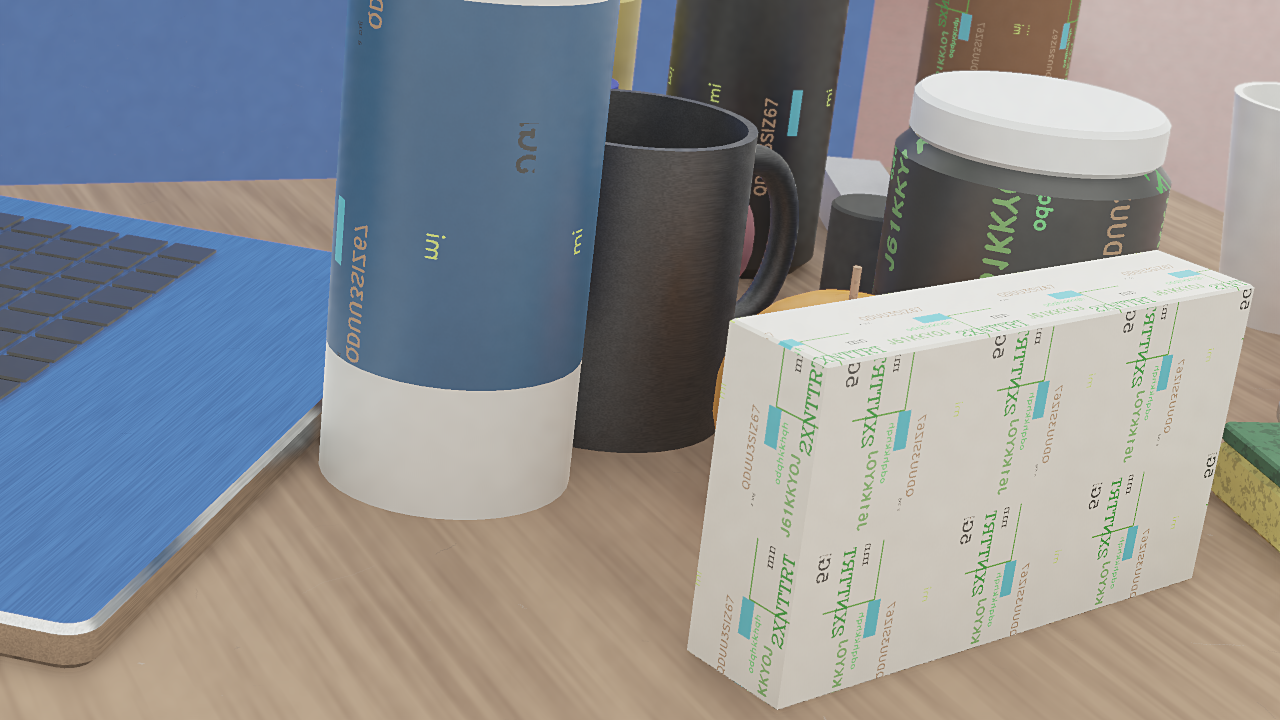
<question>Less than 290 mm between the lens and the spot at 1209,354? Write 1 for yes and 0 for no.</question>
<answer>0</answer>
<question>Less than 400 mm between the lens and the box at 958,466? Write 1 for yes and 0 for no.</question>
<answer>0</answer>
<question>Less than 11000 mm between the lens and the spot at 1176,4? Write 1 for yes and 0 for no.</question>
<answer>1</answer>
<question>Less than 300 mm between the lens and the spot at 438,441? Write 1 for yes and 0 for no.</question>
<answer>0</answer>
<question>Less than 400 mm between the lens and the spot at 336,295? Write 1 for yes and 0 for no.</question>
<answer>0</answer>
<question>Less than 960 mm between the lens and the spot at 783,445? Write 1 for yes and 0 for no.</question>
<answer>1</answer>
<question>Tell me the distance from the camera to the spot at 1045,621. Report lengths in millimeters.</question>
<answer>599 mm.</answer>
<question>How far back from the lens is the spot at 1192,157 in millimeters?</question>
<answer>It's roughly 4003 mm from the lens.</answer>
